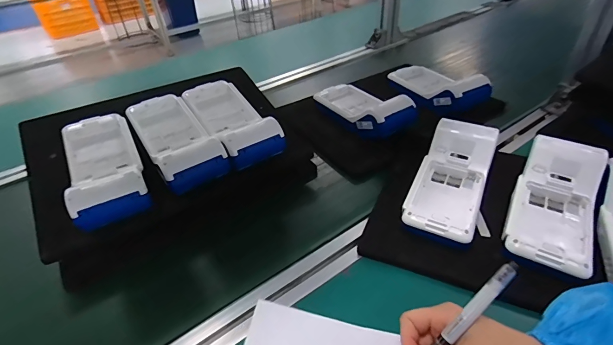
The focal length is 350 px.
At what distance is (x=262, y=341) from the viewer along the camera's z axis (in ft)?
1.049

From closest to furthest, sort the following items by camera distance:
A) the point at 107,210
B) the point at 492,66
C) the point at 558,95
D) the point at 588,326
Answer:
the point at 588,326 < the point at 107,210 < the point at 558,95 < the point at 492,66

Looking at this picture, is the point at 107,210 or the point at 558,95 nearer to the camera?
the point at 107,210

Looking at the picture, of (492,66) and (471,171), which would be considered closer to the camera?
(471,171)

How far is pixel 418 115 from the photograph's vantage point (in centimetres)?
55.7

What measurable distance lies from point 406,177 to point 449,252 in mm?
123

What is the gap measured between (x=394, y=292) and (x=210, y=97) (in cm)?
38.8

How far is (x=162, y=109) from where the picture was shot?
0.520 m

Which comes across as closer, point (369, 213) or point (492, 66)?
point (369, 213)

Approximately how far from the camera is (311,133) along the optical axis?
24.02 inches

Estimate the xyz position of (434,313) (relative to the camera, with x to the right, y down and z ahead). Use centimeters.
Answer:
(10.5, 11.6, 29.0)

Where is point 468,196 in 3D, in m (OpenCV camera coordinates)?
(0.202, 0.030, 0.438)

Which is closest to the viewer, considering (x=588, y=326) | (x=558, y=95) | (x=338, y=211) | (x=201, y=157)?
(x=588, y=326)

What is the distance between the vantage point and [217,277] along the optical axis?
1.411ft

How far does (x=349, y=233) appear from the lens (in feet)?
1.424

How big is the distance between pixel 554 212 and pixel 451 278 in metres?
0.156

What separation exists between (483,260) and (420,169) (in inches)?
5.61

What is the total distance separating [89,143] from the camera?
470mm

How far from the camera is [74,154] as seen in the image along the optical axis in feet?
1.497

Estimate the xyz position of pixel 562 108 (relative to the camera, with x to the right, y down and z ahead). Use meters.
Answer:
(0.445, -0.112, 0.611)

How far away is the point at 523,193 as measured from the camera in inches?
16.87

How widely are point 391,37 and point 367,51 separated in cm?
7.4

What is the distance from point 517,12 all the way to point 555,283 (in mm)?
1103
